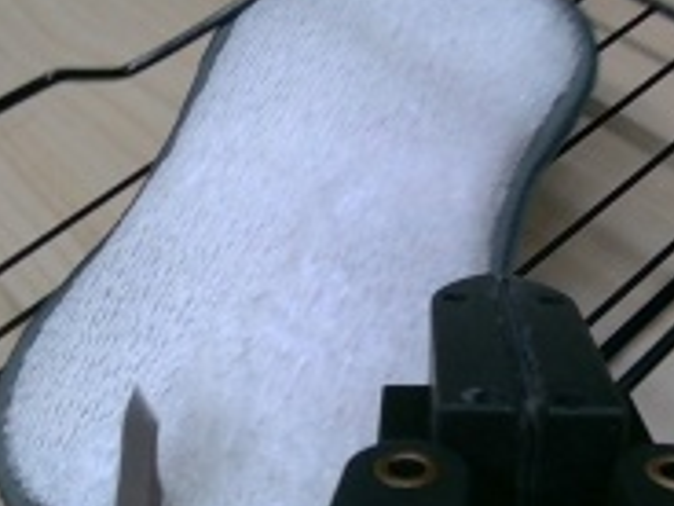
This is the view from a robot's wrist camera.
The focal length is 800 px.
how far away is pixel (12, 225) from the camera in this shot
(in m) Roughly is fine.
approximately 0.25m
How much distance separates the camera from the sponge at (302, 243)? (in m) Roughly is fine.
approximately 0.16m
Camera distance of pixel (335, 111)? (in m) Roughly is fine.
approximately 0.17m
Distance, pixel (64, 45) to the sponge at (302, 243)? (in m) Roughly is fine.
approximately 0.18m
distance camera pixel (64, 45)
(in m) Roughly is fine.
approximately 0.30m
